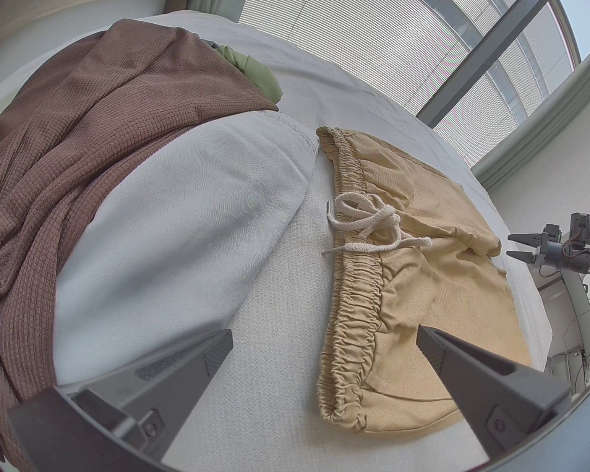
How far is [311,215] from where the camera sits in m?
0.178

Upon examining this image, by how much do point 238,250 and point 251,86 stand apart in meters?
0.194

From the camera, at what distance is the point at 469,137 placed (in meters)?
1.092

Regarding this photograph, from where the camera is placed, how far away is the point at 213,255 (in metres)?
0.107

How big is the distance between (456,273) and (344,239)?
0.666 feet

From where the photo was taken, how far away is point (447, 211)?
0.294m

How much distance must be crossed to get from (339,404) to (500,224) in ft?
3.509

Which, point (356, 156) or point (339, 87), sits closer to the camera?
point (356, 156)

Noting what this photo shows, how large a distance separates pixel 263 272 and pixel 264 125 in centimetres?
12.4

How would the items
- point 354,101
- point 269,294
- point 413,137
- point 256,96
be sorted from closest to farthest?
point 269,294
point 256,96
point 354,101
point 413,137

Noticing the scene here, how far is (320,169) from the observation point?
0.221m

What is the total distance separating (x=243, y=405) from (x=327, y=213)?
16.4 centimetres

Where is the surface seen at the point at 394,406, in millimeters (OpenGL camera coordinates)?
(69, -128, -107)

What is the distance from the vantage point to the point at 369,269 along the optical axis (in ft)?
0.449

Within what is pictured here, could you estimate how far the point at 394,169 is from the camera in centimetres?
24.1

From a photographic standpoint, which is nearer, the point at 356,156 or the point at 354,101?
the point at 356,156

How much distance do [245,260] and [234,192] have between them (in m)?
0.043

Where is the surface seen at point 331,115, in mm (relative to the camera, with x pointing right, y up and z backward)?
(61, 218, -321)

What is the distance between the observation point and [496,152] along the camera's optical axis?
105.3 cm

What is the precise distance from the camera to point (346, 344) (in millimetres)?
104

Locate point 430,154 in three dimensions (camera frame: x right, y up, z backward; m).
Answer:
(0.430, 0.267, -0.521)

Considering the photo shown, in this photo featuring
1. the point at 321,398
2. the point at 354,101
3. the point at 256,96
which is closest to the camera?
the point at 321,398

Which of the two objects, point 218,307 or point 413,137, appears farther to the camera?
point 413,137
